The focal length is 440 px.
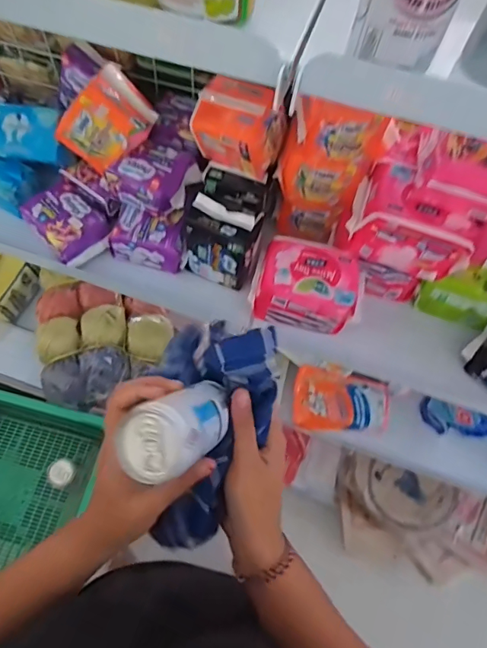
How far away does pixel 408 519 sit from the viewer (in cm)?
110.4

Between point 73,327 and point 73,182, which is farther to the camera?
point 73,327

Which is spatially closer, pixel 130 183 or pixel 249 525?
pixel 249 525

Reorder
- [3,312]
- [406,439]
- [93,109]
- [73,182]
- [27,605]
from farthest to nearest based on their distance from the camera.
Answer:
[406,439] > [3,312] > [73,182] > [93,109] > [27,605]

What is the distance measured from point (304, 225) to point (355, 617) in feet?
3.73

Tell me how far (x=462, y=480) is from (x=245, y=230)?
2.869 ft

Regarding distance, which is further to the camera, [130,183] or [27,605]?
[130,183]

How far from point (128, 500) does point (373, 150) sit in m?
0.48

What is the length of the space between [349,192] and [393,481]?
0.84 meters

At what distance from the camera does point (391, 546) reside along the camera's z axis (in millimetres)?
1239

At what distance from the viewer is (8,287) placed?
38.01 inches

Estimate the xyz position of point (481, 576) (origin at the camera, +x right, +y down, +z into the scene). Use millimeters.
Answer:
(558, 591, 1104)

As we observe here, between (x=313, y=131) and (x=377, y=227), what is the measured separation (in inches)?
5.43

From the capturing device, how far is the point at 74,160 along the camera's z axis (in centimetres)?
64.1

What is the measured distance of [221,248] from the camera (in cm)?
58.0

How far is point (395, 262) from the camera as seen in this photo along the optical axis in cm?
57.6

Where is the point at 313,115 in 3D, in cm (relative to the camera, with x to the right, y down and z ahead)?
(8.1, -24.2, 50.8)

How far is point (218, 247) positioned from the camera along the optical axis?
22.90 inches

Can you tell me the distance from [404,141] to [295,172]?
14.8 cm

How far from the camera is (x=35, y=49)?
0.69 m

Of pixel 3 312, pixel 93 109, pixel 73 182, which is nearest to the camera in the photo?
pixel 93 109

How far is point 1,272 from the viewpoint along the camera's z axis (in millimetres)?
974

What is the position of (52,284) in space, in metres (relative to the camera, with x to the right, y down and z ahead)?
(-0.400, -0.083, 0.906)
